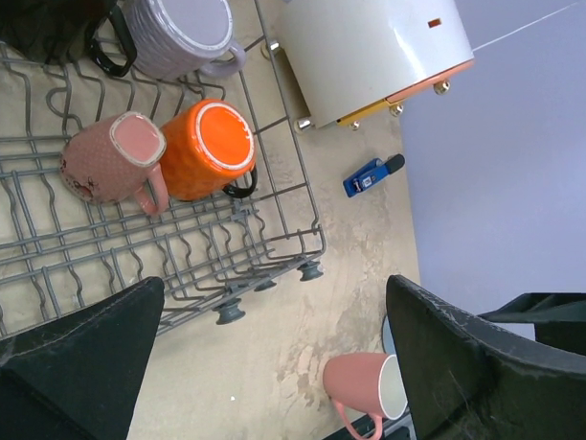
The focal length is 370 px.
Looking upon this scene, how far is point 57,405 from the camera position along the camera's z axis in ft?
0.266

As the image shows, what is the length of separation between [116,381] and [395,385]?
0.498 meters

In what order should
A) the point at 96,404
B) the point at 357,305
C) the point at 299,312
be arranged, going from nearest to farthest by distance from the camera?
the point at 96,404 → the point at 299,312 → the point at 357,305

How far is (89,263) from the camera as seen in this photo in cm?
34.5

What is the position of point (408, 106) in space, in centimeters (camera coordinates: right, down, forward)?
(29.0, -28.3, 93.0)

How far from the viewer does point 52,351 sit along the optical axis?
0.079 m

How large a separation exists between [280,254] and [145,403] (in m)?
0.247

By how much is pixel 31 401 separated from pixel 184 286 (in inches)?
13.21

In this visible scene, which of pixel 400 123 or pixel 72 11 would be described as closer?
pixel 72 11

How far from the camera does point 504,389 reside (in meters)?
0.067

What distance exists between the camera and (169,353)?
390mm

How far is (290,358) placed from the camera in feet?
1.679

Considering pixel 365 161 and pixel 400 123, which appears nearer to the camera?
pixel 365 161

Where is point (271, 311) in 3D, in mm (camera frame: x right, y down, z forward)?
(-29, 122, 501)

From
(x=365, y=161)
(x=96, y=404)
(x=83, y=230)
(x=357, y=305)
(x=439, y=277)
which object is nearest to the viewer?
(x=96, y=404)

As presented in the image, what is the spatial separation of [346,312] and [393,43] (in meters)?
0.405

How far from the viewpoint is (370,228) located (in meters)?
0.712

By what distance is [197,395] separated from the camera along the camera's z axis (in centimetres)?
40.4

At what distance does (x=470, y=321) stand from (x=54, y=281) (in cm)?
34.2

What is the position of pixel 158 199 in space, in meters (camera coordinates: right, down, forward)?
(-0.121, -0.018, 0.336)

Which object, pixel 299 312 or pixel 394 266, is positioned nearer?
pixel 299 312

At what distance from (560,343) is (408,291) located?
0.282 meters

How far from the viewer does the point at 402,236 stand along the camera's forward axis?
31.51 inches
